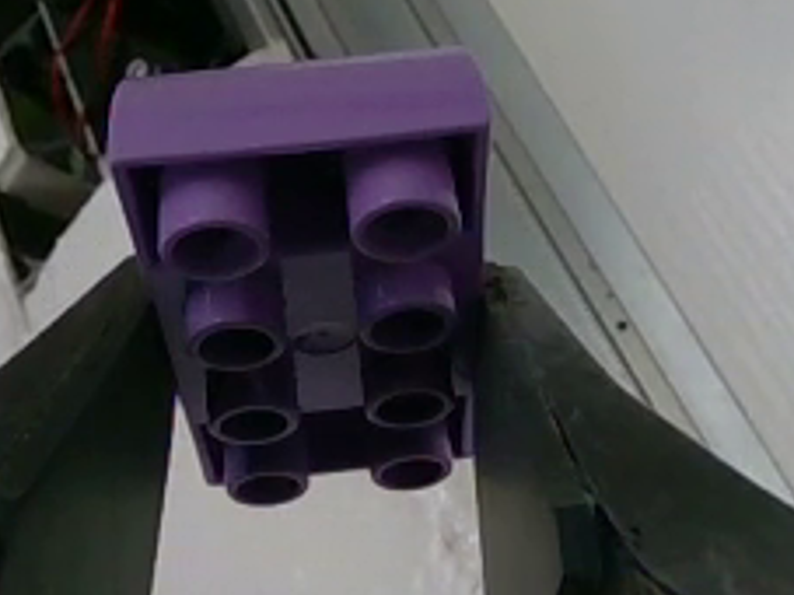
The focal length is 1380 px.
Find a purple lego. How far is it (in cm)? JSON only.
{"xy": [302, 239], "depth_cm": 12.3}
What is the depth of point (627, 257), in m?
0.38
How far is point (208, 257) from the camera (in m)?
0.12
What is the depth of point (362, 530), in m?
0.40
